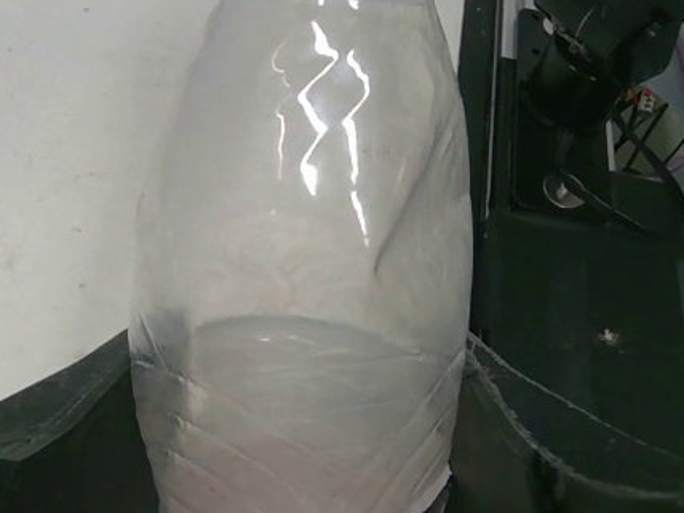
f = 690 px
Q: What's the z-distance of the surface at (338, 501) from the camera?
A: Around 10 cm
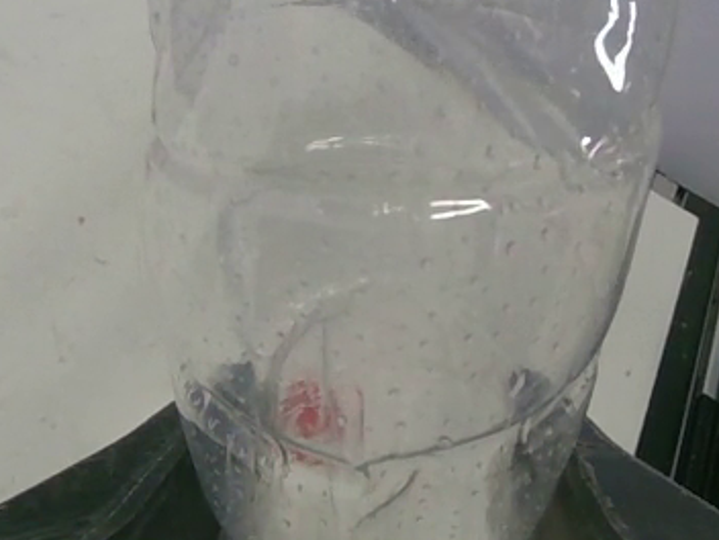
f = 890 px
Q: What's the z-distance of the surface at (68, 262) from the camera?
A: Around 48 cm
